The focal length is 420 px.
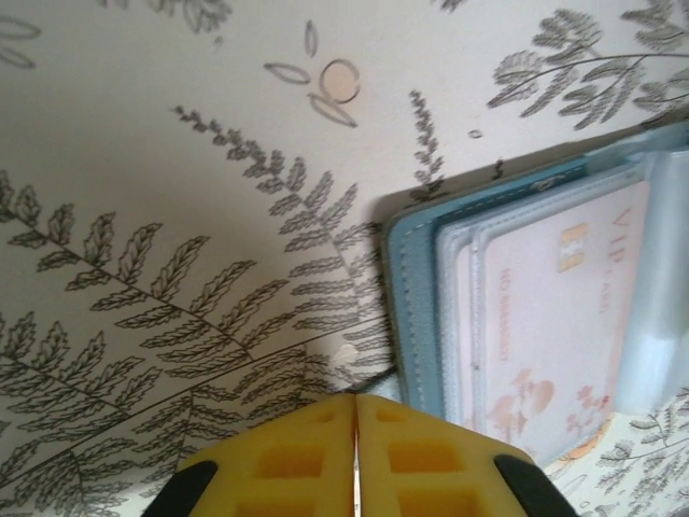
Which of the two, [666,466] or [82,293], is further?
[666,466]

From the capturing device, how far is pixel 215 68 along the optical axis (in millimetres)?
65

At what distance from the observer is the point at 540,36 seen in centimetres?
8.9

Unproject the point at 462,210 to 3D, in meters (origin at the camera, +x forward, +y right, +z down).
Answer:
(0.091, 0.025, -0.010)

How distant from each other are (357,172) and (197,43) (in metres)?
0.035

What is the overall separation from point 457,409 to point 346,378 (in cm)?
3.2

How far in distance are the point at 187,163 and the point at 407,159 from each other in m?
0.042

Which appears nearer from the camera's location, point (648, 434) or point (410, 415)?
point (410, 415)

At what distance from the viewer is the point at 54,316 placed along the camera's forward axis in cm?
6.8

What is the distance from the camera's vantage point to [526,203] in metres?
0.095

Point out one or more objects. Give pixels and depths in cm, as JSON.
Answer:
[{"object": "pale pink credit card", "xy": [548, 324], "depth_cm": 11.2}]

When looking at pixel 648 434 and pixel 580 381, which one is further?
pixel 648 434

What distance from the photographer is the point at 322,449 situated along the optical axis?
6.9 centimetres

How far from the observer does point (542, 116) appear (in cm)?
9.7

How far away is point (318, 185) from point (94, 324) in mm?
46

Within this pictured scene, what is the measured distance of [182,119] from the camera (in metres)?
0.066

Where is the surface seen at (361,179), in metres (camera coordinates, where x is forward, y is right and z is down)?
(0.083, 0.003, -0.016)

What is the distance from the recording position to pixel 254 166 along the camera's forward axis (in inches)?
2.89
